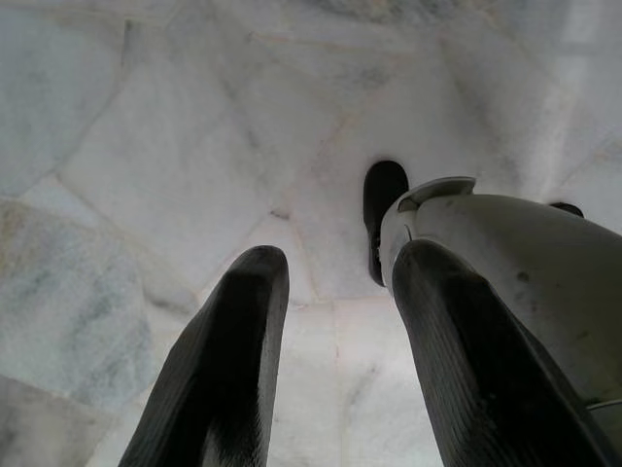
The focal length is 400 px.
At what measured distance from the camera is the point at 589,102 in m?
0.614

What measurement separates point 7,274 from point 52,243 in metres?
0.102

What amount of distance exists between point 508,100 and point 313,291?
0.433 meters

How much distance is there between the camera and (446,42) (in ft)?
2.007

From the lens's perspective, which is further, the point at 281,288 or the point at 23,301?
the point at 23,301

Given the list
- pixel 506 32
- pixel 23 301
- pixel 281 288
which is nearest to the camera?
pixel 281 288

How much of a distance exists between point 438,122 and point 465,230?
1.550ft

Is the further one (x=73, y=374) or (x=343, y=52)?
(x=73, y=374)

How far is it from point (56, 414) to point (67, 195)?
0.400m

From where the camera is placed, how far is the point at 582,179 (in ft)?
2.005

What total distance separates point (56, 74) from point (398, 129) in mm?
561

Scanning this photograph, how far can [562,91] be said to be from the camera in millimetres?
613

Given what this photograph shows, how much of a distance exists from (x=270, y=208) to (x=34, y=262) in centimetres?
42.3

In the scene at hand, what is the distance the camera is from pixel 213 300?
0.234ft

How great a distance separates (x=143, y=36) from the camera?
633 mm

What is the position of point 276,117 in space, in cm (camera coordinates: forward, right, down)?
(62.6, -5.9, -18.2)

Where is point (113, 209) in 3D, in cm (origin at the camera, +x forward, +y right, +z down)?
(66.1, -33.7, -3.9)

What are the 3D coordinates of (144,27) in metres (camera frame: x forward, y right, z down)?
(0.631, -0.272, -0.329)

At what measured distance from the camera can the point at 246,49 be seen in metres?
0.627

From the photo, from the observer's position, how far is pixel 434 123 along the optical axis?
2.030 ft

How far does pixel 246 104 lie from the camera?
62.7cm

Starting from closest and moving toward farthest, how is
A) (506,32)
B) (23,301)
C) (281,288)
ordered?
(281,288), (506,32), (23,301)

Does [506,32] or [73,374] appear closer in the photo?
[506,32]
